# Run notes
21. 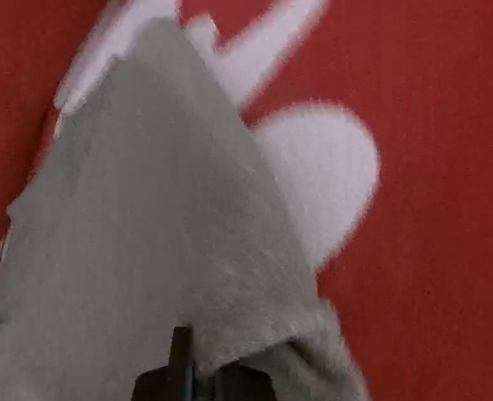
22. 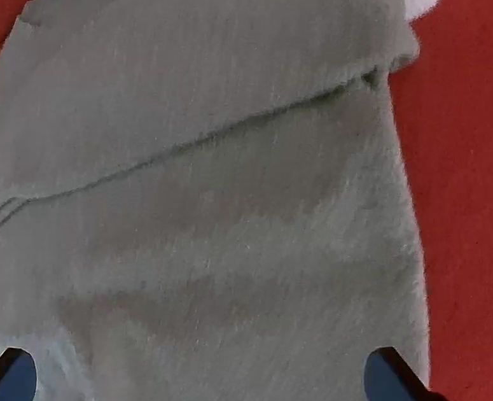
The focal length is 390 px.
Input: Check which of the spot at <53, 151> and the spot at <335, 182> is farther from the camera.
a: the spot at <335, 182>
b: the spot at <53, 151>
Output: b
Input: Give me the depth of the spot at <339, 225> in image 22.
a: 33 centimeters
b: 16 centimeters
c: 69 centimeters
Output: b
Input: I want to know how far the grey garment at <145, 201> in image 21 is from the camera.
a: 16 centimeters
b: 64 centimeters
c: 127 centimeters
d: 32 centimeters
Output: a
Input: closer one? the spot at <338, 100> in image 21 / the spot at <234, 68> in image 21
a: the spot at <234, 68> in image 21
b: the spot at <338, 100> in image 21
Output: b
